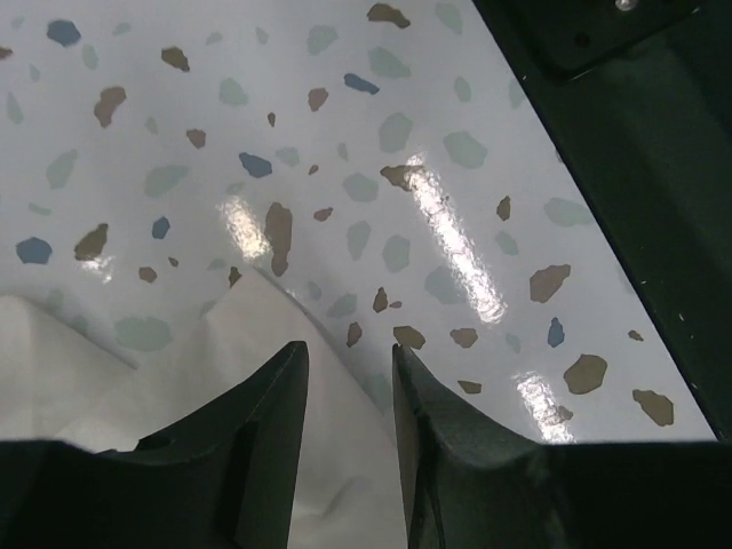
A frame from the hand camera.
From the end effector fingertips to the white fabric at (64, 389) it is 13 cm.
